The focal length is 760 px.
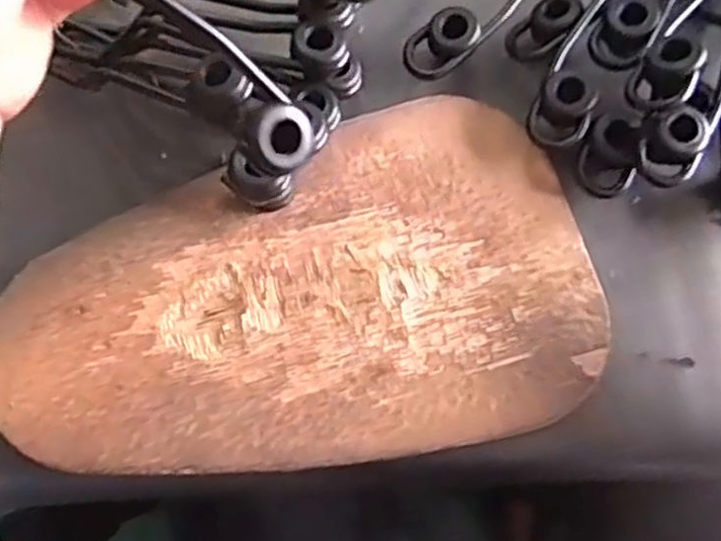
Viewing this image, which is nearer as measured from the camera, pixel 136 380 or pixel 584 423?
pixel 136 380

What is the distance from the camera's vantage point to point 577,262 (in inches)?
18.20

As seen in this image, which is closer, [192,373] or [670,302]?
[192,373]

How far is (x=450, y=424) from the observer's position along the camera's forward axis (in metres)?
0.422

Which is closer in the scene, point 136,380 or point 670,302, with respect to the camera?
point 136,380

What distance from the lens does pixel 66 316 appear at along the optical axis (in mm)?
431

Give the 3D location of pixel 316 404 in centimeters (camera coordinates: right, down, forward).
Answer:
(-2.5, 7.6, 42.1)

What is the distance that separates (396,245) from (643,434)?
0.181 metres

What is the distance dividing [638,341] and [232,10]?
0.319m

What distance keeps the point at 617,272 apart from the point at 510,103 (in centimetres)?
12.8

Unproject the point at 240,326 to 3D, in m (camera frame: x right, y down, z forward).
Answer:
(-0.071, 0.033, 0.435)

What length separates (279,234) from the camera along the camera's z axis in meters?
0.457

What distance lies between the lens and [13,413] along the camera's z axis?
1.347ft

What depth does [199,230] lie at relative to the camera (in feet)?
1.485

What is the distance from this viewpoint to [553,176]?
47.8 cm

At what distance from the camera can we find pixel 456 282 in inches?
17.81

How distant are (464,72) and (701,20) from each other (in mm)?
165

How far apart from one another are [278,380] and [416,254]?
112mm

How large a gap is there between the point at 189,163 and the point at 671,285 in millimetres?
306

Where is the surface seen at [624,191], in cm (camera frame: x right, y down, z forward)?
(15.9, -4.7, 47.8)

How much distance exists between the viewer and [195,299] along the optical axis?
440 millimetres
